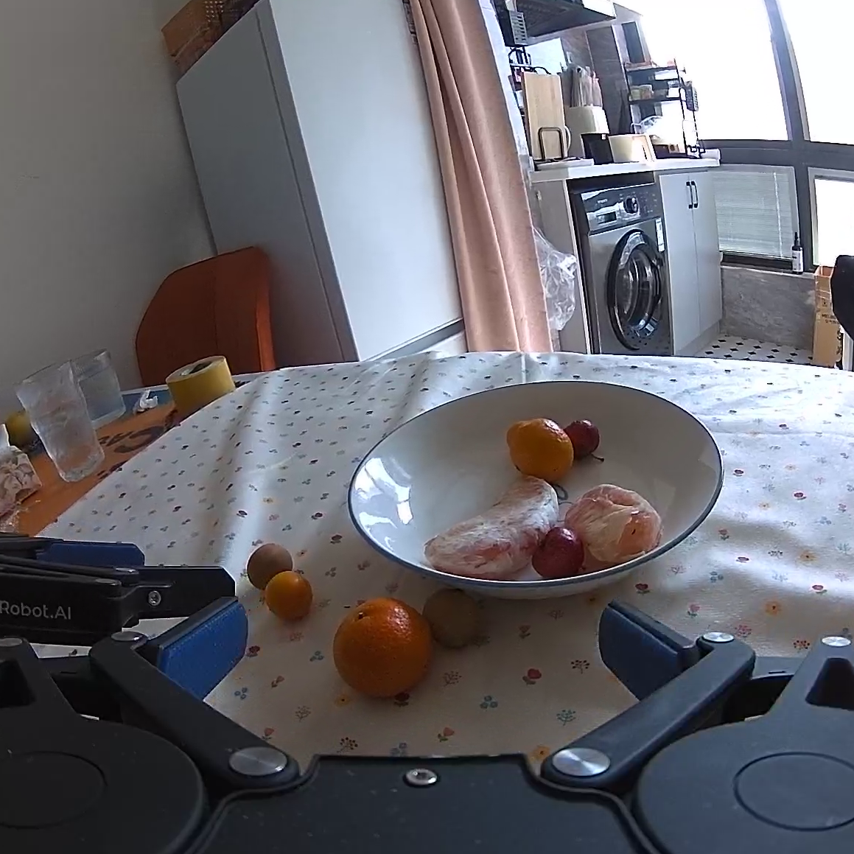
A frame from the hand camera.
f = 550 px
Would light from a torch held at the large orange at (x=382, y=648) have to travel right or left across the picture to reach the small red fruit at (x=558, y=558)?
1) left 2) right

2)

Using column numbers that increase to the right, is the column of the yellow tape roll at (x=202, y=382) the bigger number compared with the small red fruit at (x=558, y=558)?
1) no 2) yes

1)

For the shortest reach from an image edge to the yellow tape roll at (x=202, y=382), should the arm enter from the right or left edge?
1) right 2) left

2)

